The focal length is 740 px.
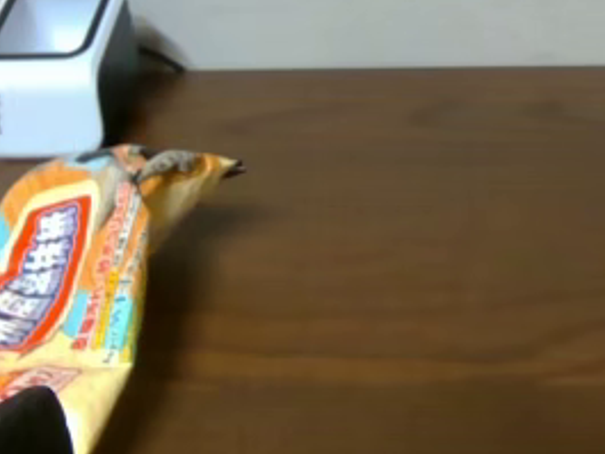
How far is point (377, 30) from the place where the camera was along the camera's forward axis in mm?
583

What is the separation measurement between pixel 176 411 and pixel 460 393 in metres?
0.118

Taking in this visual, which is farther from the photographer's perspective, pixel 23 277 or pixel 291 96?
pixel 291 96

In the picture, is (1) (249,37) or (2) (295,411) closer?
(2) (295,411)

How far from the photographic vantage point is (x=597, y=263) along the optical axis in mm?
369

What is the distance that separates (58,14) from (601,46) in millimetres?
405

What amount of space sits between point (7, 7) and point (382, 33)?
266 millimetres

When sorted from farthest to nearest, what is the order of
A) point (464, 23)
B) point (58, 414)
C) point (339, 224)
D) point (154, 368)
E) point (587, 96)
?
1. point (464, 23)
2. point (587, 96)
3. point (339, 224)
4. point (154, 368)
5. point (58, 414)

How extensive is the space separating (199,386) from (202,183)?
3.79 inches

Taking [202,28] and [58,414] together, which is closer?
[58,414]

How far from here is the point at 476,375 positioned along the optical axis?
31.9 centimetres

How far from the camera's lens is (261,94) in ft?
1.902

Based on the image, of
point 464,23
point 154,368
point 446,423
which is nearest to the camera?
point 446,423

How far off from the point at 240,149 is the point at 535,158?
196mm

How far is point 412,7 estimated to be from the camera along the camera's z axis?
56.9 centimetres

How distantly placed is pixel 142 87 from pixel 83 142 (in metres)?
0.113

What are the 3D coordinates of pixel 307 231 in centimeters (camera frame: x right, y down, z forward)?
(0.4, 0.2, 42.1)

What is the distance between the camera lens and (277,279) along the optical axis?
38.9 cm

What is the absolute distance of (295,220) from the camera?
1.414ft

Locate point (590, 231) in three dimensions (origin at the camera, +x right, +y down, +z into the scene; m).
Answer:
(0.159, 0.003, 0.392)

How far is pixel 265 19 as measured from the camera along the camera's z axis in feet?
1.947

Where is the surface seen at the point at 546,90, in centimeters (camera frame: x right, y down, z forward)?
(18.7, -10.5, 54.2)

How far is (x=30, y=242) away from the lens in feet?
1.204
